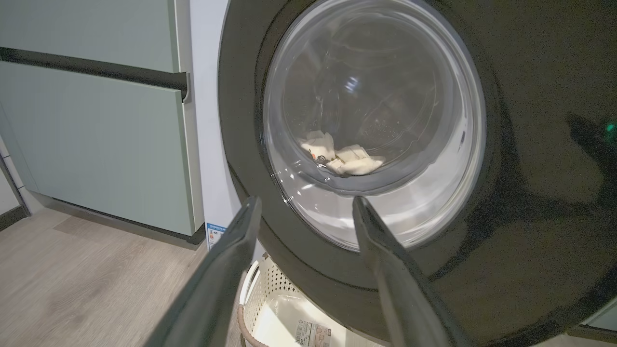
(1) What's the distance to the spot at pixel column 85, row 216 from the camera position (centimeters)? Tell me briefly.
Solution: The spot at pixel column 85, row 216 is at a depth of 73.3 centimeters.
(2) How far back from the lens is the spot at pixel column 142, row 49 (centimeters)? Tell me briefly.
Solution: The distance from the camera to the spot at pixel column 142, row 49 is 38.8 centimeters.
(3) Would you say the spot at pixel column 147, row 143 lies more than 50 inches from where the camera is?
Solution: no
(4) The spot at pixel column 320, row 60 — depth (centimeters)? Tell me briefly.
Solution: The spot at pixel column 320, row 60 appears at a camera distance of 36.7 centimeters.
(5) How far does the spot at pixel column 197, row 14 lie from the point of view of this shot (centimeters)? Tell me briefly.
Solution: From the lens, the spot at pixel column 197, row 14 is about 34.6 centimeters away.
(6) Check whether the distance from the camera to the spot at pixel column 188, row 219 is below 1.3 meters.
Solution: yes
